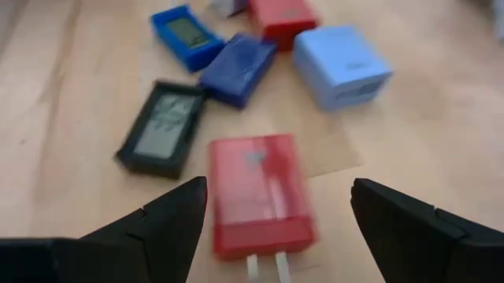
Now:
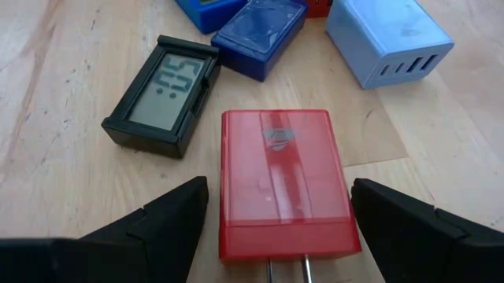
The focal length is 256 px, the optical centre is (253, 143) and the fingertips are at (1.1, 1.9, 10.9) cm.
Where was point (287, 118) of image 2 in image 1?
[260, 143]
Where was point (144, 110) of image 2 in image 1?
[146, 143]
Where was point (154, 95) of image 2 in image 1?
[153, 130]
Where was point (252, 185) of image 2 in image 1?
[236, 195]
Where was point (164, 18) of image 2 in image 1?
[158, 61]
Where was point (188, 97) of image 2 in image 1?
[181, 129]
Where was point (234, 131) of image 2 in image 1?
[219, 156]
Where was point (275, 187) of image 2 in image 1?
[254, 196]
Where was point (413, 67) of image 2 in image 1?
[362, 92]
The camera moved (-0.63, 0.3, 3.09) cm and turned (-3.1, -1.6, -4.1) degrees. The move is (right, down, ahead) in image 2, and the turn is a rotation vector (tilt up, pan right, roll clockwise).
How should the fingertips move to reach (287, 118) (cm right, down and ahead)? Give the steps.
Match in image 1: (260, 143)
Lens distortion: small
Without the rotation = (260, 143) rotated by (3.1, 1.6, 4.1) degrees = (268, 130)
Shift in x = 268 − 287 = -19 px
Pixels from centre = 268 − 253 = 15 px
Depth = (focal length × move right − pixels from centre × move ahead) / shift = (256 × (-0.63) − 15 × 3.09) / (-19) = (-161.28 − 46.35) / (-19) = -207.63 / (-19) = 10.9 cm
Right of the camera = (x − centre x) × depth / focal length = (287 − 253) × 10.9 / 256 = 1.4 cm
Down from the camera = (y − centre y) × depth / focal length = (118 − 143) × 10.9 / 256 = -1.1 cm
Offset = (right, down, depth) − fingertips = (1.4, -1.1, 10.9) − (1.1, 1.9, 10.9) = (0.3, -3.0, 0.0) cm
Is that point where the fingertips would close? no
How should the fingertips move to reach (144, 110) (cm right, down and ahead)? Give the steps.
Match in image 1: (146, 143)
Lens distortion: small
Without the rotation = (146, 143) rotated by (3.1, 1.6, 4.1) degrees = (155, 122)
Shift in y = 122 − 110 = 12 px
Pixels from centre = 122 − 143 = -21 px
Depth = (focal length × move down − pixels from centre × move ahead) / shift = (256 × 0.3 − (-21) × 3.09) / 12 = (76.8 − (-64.89)) / 12 = 141.69 / 12 = 11.8 cm
Right of the camera = (x − centre x) × depth / focal length = (144 − 253) × 11.8 / 256 = -5.0 cm
Down from the camera = (y − centre y) × depth / focal length = (110 − 143) × 11.8 / 256 = -1.5 cm
Offset = (right, down, depth) − fingertips = (-5.0, -1.5, 11.8) − (1.1, 1.9, 10.9) = (-6.1, -3.4, 0.9) cm
Is that point where the fingertips would close? no
